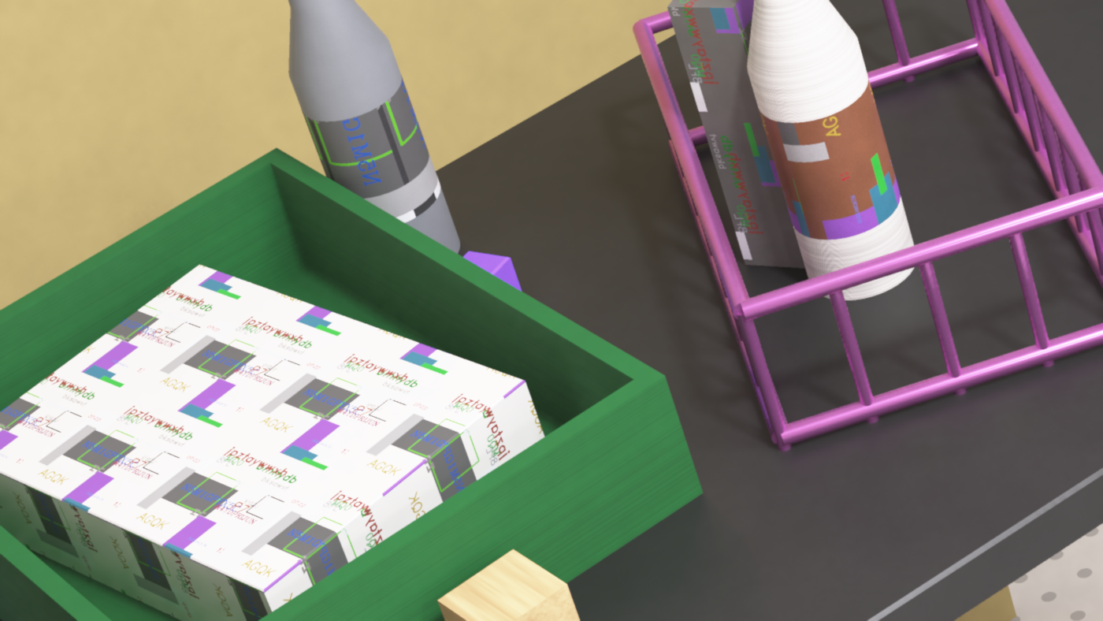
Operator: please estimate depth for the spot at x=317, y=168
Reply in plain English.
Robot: Looks like 2.54 m.
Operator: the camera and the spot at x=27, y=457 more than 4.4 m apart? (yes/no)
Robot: No.
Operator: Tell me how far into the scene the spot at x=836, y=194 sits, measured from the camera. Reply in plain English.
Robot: Around 1.93 m.
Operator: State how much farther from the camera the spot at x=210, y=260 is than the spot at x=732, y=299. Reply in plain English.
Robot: Around 0.29 m, I think.
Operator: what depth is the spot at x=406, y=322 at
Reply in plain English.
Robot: 2.07 m.
